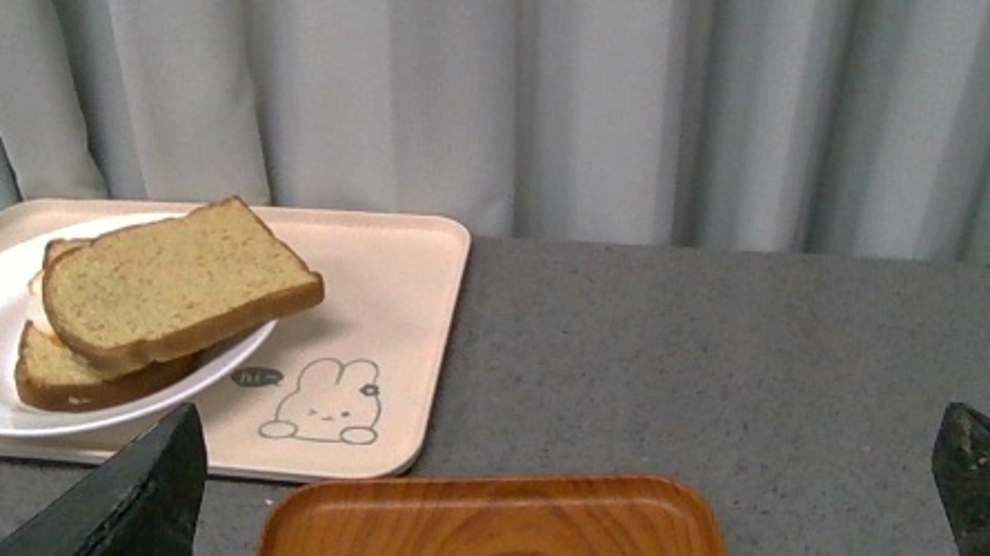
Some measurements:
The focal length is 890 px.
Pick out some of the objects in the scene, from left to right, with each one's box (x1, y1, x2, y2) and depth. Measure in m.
- bread slice: [13, 322, 196, 411], 0.497 m
- bread slice: [42, 198, 325, 369], 0.511 m

